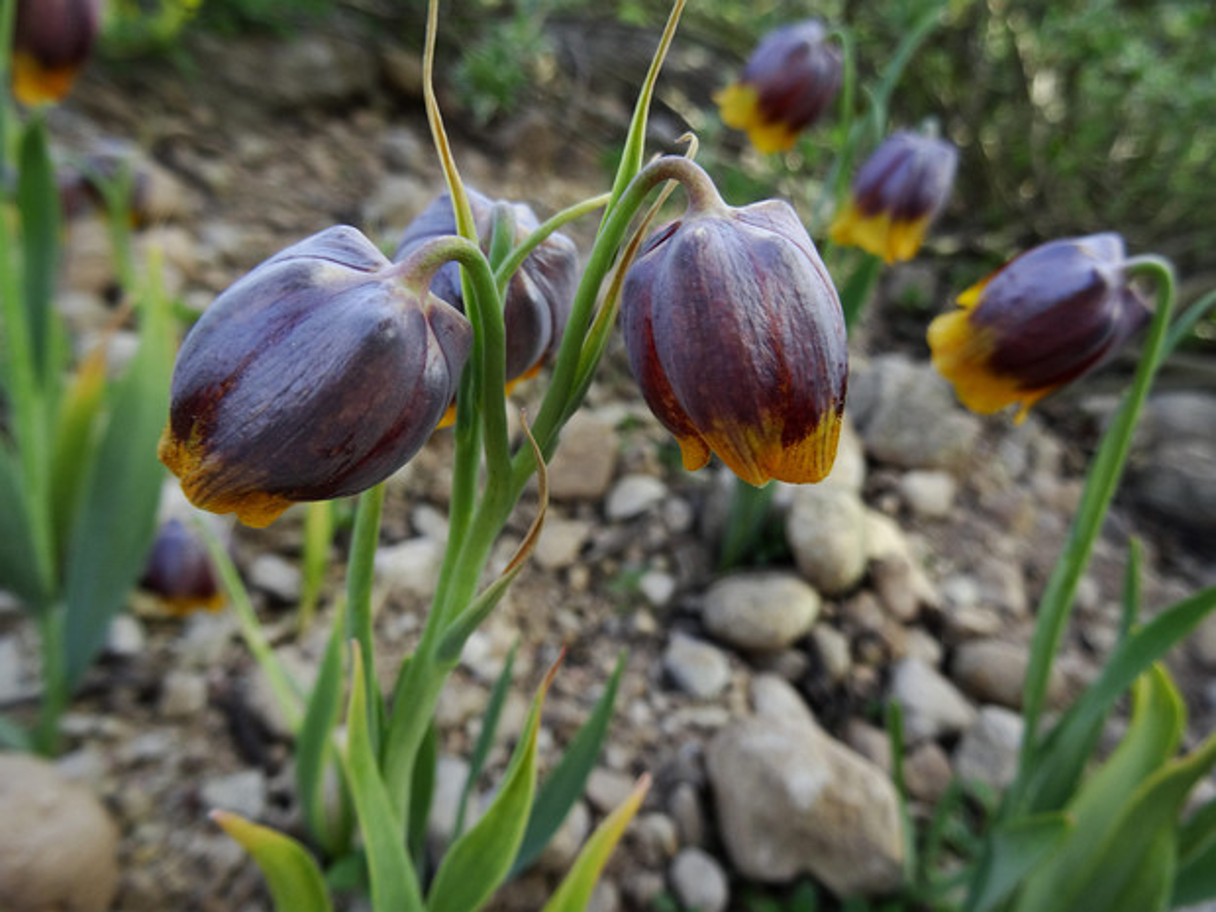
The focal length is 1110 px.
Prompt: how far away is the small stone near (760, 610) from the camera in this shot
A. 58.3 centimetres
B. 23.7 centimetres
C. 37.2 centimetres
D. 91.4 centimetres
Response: B

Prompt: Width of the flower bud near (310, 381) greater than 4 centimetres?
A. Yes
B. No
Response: B

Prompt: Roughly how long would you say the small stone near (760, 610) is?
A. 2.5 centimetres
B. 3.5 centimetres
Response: A

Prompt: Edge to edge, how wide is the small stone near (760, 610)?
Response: 1.6 centimetres

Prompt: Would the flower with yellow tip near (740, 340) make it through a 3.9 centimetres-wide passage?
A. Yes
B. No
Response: A

